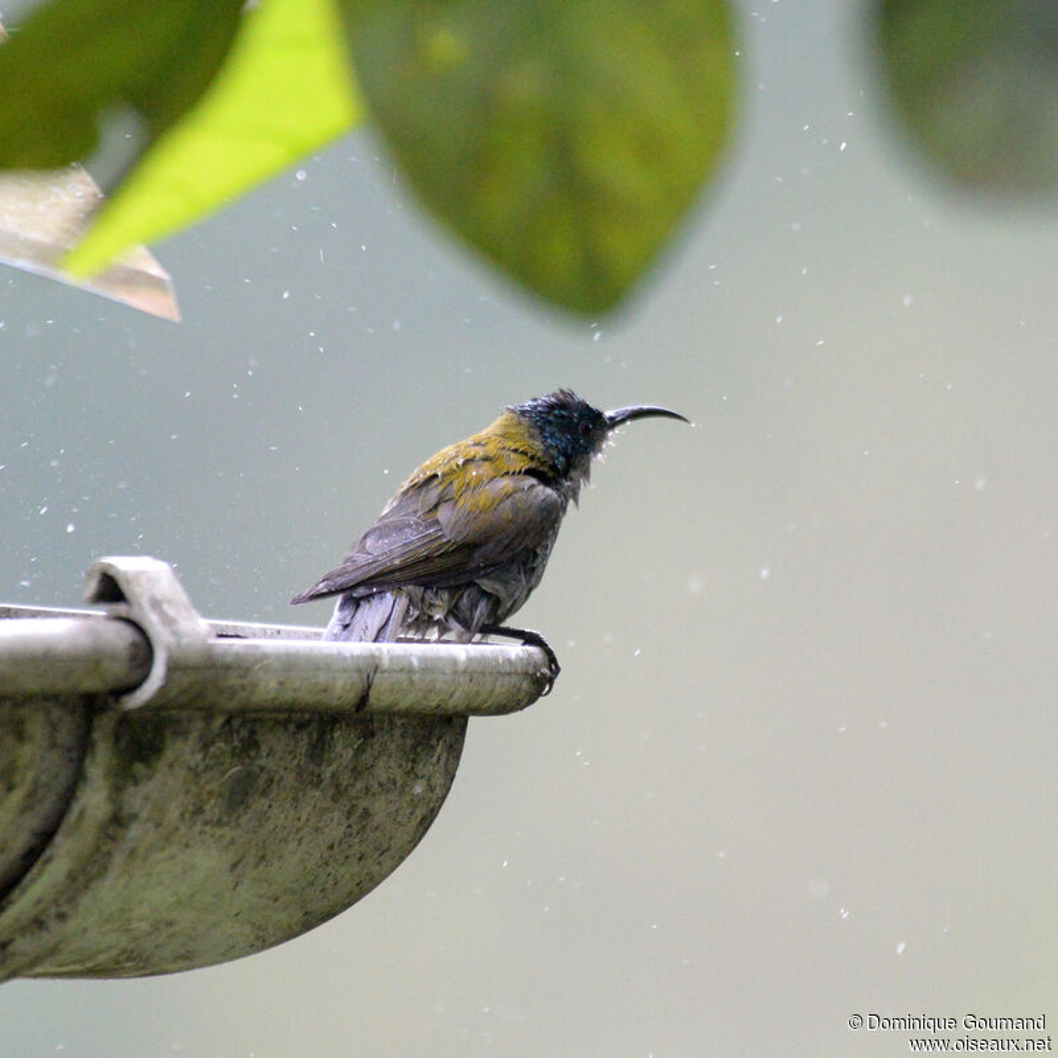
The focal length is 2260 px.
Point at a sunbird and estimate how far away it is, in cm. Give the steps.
Location: (474, 528)
Endpoints: (335, 639), (652, 405)
Size in the image = √((652 - 335)² + (639 - 405)²) = 394 px
True size ≈ 9.7 cm
Depth = focal length · true size / size in the image = 2260 · 9.7 / 394 = 55.6 cm
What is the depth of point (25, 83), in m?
0.223
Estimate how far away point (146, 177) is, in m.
0.225
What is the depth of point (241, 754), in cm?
39.1
